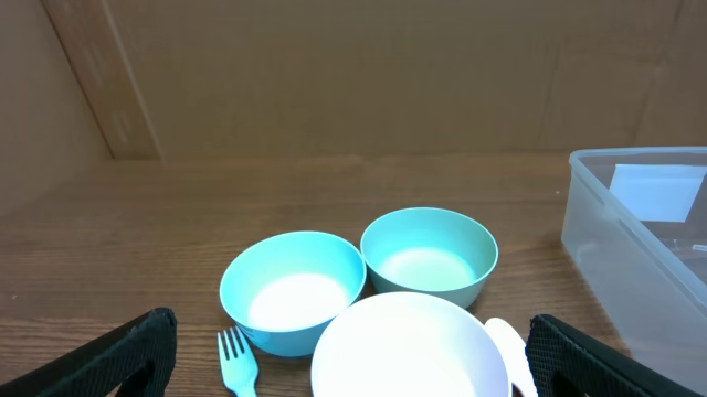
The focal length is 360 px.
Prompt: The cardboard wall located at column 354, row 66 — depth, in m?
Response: Approximately 0.547 meters.

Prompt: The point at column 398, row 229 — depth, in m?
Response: Approximately 0.372 meters.

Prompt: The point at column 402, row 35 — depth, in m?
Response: Approximately 0.519 meters.

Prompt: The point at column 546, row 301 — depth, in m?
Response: Approximately 0.315 meters.

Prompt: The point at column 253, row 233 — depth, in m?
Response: Approximately 0.436 meters.

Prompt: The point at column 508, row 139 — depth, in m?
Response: Approximately 0.585 meters.

